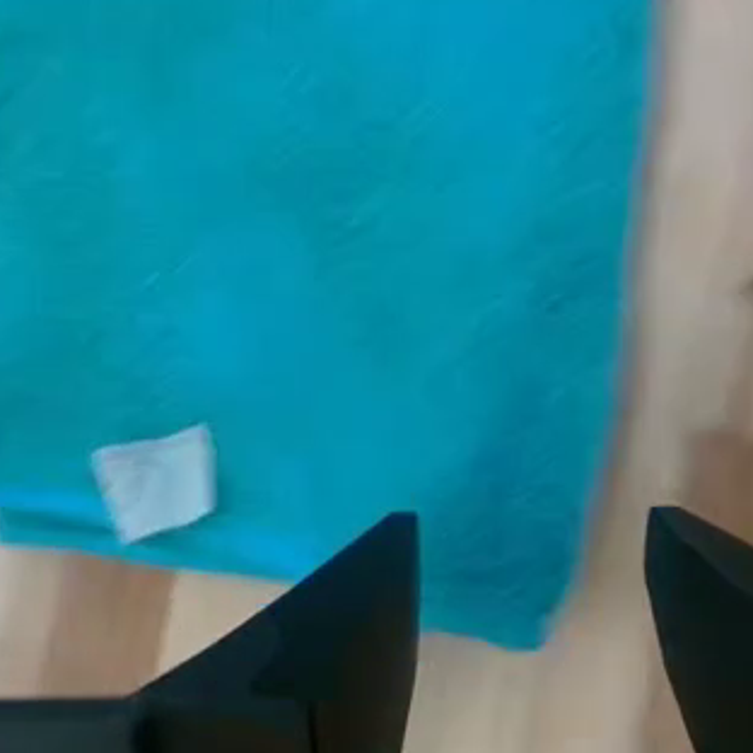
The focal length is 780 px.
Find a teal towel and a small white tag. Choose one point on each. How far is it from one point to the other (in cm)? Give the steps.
Teal towel: at (295, 158), depth ≈ 14.8 cm
Small white tag: at (150, 471), depth ≈ 15.7 cm
Offset across the image ≈ 6.8 cm
Depth offset = 15.7 - 14.8 = 0.9 cm
Total distance = √(offset across the image² + depth offset²) = √(6.8² + 0.9²) = 6.9 cm
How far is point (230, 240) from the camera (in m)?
0.153
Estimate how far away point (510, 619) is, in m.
0.141
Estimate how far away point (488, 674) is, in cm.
14.3
